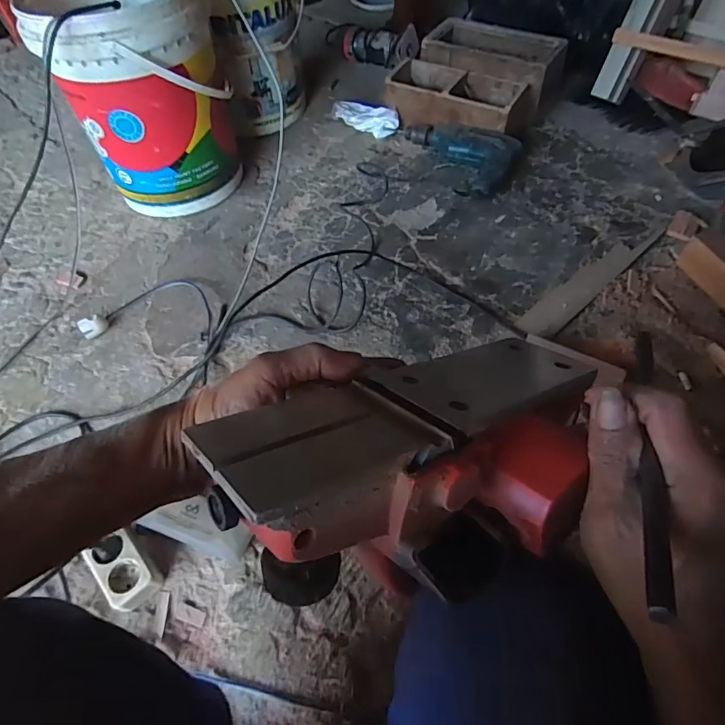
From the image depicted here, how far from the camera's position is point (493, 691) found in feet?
0.844

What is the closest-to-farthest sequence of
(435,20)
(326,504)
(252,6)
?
(326,504), (252,6), (435,20)

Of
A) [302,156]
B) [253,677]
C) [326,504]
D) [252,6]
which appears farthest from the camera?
[302,156]

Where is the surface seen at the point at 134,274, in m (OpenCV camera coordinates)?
(-0.442, -0.171, 0.951)

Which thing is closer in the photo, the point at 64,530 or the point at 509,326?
the point at 64,530

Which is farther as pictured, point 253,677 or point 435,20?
point 435,20

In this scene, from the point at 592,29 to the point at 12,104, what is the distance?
150.1cm

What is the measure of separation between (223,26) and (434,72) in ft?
1.555

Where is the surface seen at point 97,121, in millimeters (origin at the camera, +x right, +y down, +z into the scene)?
(-471, -427, 871)

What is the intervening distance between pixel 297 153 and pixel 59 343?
2.155 feet

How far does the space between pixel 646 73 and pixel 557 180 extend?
37.9cm

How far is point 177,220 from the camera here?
1029 mm

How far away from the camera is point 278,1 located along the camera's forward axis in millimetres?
1008

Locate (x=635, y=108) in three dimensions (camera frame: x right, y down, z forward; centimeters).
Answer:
(62.7, -58.2, 112.6)

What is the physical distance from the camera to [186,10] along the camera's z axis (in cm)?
78.6

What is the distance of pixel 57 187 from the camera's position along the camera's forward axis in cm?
114.6

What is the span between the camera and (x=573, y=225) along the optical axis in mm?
932

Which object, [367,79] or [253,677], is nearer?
[253,677]

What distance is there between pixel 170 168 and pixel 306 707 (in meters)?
0.913

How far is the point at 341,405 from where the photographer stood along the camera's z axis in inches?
10.93

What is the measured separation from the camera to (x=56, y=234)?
1.043m

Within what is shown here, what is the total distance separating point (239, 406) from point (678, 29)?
1.413m

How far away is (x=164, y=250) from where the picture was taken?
978mm
